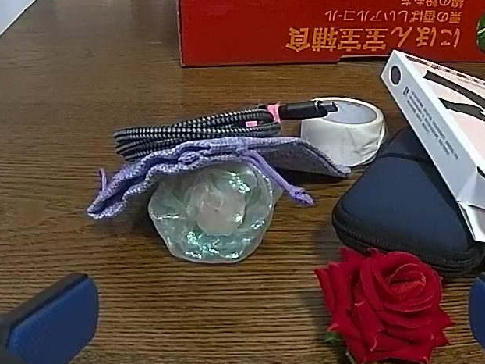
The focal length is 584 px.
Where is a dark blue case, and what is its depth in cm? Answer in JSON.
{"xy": [402, 219], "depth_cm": 25.1}
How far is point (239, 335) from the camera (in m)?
0.243
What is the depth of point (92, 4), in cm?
60.9
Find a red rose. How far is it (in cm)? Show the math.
Position in the image: (385, 305)
Endpoints: (329, 319), (441, 293)
Size in the image = √((441 - 329)² + (319 - 293)²) = 115 px
Physical size ≈ 4.6 cm
Distance from the camera = focal length × physical size / size in the image = 584 × 4.6 / 115 = 23.4 cm
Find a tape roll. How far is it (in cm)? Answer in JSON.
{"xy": [341, 126], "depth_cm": 33.7}
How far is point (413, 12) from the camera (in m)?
0.471
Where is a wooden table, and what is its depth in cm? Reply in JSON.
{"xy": [40, 82], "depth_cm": 44.5}
